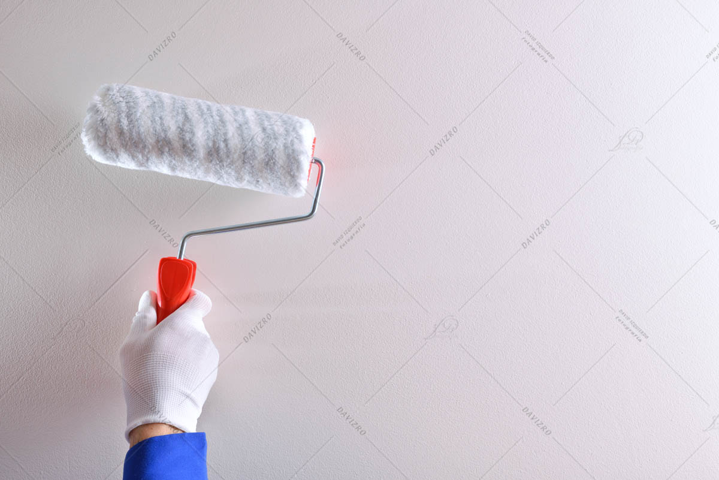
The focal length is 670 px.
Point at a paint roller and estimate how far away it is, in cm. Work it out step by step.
Position in the image: (200, 157)
Endpoints: (83, 126), (320, 189)
Size in pixels = √((320 - 83)² + (189 - 126)²) = 245 px
Real size ≈ 23.4 cm
Depth = focal length × real size / size in pixels = 670 × 23.4 / 245 = 64.0 cm
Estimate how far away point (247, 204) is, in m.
0.755
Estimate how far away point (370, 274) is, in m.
0.765
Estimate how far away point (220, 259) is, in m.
0.757
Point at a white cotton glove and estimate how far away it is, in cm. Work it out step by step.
Position in the image: (168, 364)
Endpoints: (159, 422), (193, 290)
Size in pixels = √((193 - 159)² + (422 - 290)²) = 136 px
Real size ≈ 14.4 cm
Depth = focal length × real size / size in pixels = 670 × 14.4 / 136 = 70.9 cm
